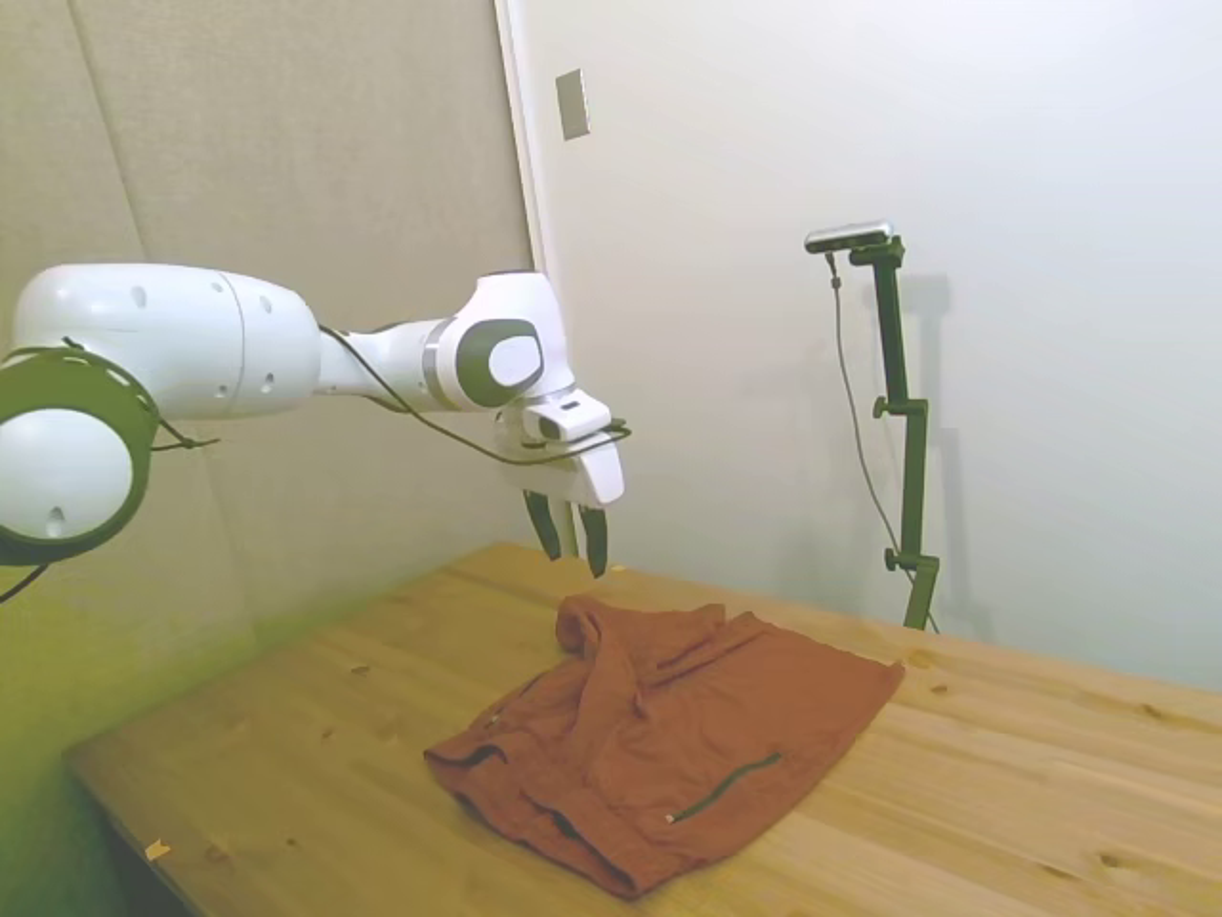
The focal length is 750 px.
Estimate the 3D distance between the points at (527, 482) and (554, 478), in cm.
6.1
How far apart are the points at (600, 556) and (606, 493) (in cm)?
10.5
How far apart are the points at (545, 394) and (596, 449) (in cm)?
8.2
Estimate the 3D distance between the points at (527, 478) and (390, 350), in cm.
22.3
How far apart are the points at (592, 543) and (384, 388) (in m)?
0.280
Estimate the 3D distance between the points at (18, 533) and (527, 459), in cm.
53.4
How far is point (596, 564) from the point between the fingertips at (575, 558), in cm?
5.0
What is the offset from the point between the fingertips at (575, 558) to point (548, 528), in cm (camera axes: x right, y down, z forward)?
-3.4, -3.5, 1.8
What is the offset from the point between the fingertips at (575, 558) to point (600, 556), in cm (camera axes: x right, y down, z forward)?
3.0, -0.8, -4.2
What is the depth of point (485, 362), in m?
0.700
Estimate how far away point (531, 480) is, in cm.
87.7
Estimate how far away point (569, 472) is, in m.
0.808
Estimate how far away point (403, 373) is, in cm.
73.9
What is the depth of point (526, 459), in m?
0.871
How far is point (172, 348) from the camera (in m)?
0.475
